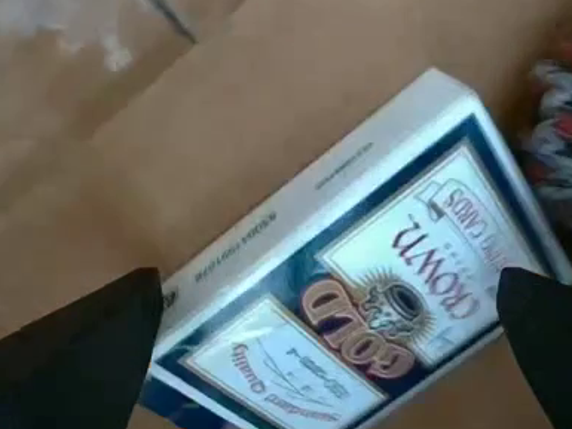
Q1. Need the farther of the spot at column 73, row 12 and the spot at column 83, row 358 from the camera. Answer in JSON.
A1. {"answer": "spot at column 73, row 12"}

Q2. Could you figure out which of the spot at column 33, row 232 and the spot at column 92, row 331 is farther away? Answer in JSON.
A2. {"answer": "spot at column 33, row 232"}

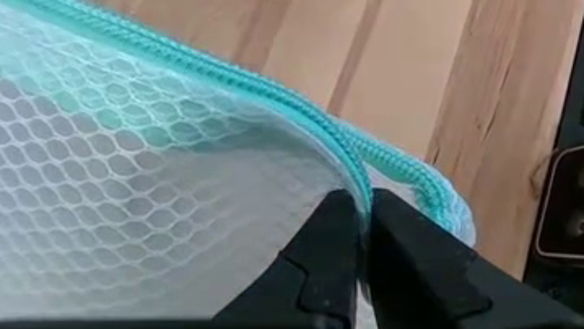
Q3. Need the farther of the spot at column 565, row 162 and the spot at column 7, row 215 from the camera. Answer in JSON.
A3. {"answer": "spot at column 565, row 162"}

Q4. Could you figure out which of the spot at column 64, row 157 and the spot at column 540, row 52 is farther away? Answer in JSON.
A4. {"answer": "spot at column 540, row 52"}

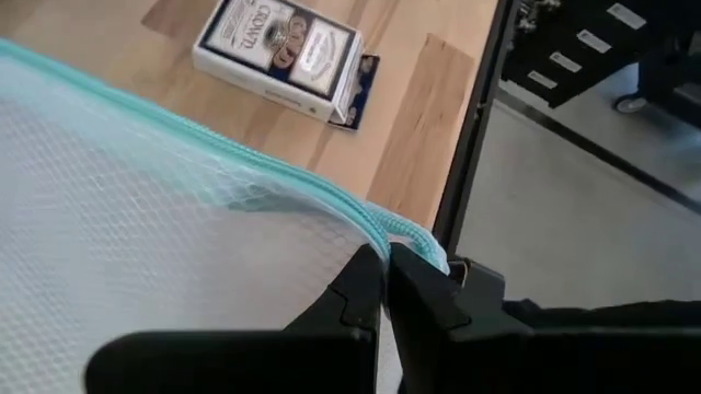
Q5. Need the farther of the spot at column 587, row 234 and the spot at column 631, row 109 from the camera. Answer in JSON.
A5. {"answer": "spot at column 631, row 109"}

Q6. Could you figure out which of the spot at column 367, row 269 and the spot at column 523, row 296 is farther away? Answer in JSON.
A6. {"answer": "spot at column 523, row 296"}

